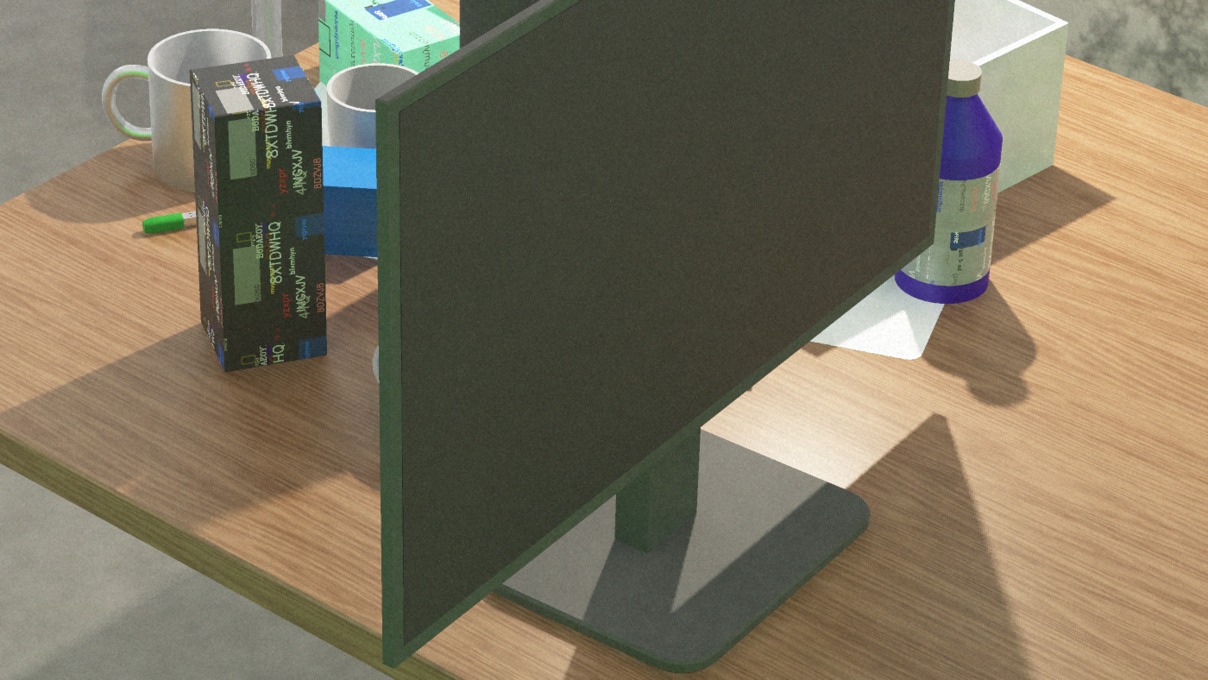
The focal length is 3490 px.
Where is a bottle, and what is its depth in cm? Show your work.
Pixel: (960, 198)
Edge pixels: (935, 302), (986, 108)
Size in pixels = √((986 - 935)² + (302 - 108)²) = 201 px
Physical size ≈ 14.6 cm
Distance = focal length · physical size / size in pixels = 3490 · 14.6 / 201 = 253.5 cm
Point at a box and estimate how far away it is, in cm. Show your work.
Pixel: (260, 211)
Edge pixels: (254, 60), (268, 365)
Size in pixels = √((268 - 254)² + (365 - 60)²) = 305 px
Physical size ≈ 21.0 cm
Distance = focal length · physical size / size in pixels = 3490 · 21.0 / 305 = 240.3 cm
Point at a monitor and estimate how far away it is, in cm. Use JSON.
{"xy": [633, 302], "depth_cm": 204.1}
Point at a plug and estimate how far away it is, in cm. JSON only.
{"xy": [169, 223], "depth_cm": 251.3}
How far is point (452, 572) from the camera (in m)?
1.973
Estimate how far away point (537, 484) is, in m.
2.020
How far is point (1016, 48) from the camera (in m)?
2.533
